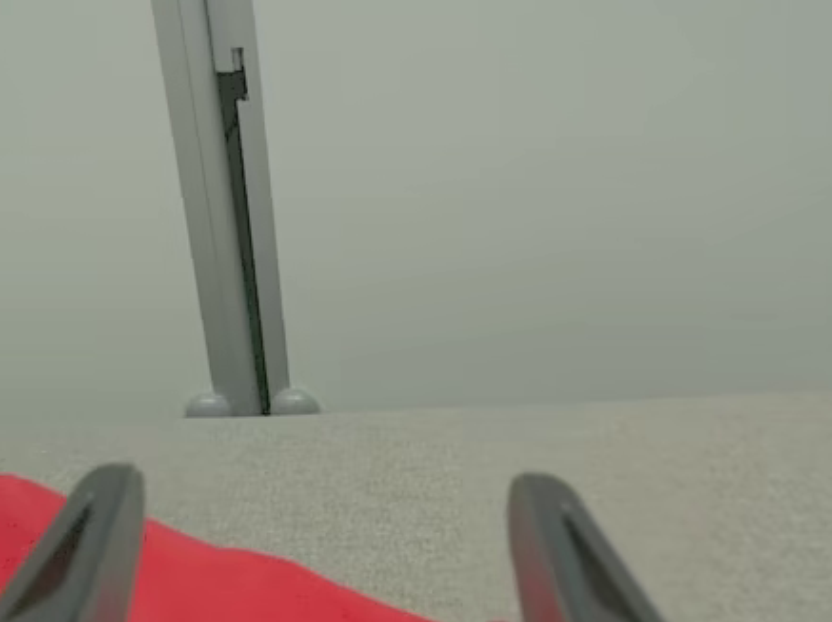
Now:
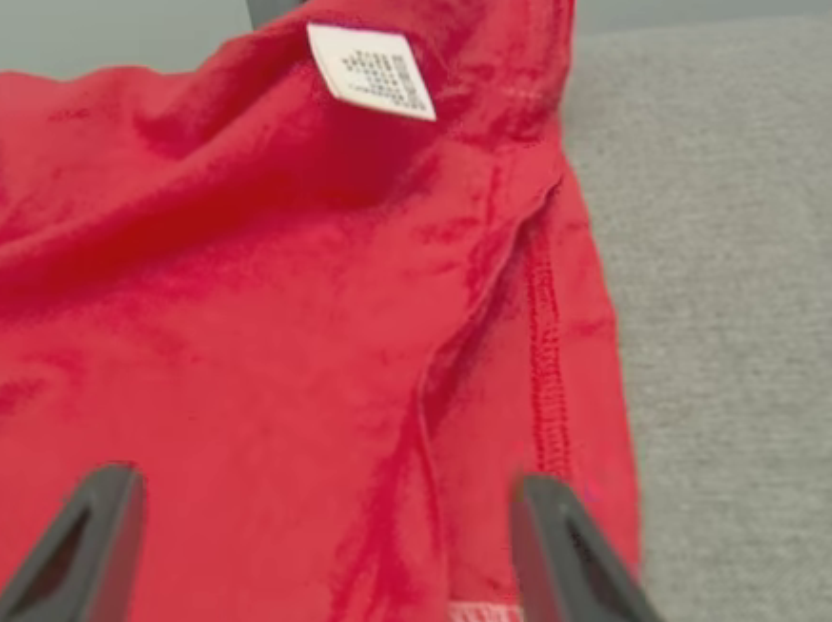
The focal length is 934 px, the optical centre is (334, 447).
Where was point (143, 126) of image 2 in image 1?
hidden
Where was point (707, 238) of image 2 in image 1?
hidden
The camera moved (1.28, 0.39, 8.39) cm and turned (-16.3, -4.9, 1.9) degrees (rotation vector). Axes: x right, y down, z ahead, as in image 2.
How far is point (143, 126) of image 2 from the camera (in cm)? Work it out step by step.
In image 1: hidden, so can't triangulate
Depth ≈ 23.4 cm
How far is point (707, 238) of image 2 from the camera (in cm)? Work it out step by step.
In image 1: hidden, so can't triangulate
Depth ≈ 21.1 cm
